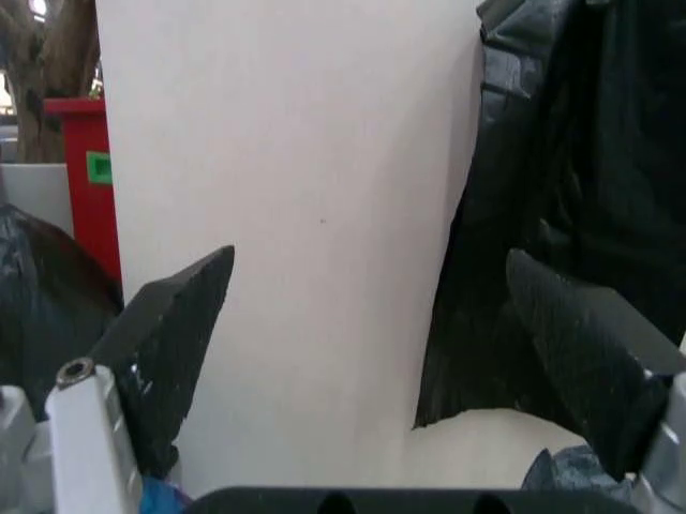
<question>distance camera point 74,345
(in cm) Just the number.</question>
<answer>40.2</answer>
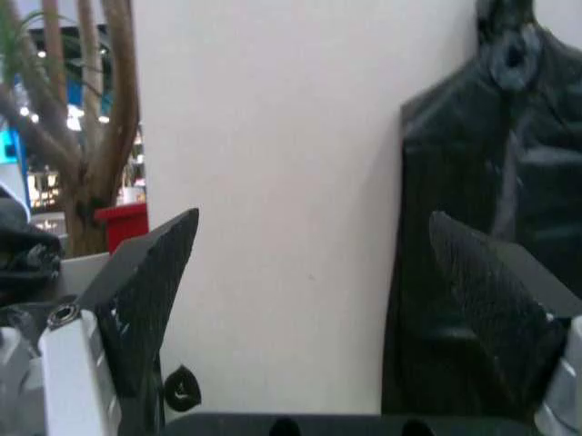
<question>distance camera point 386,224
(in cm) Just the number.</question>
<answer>48.3</answer>
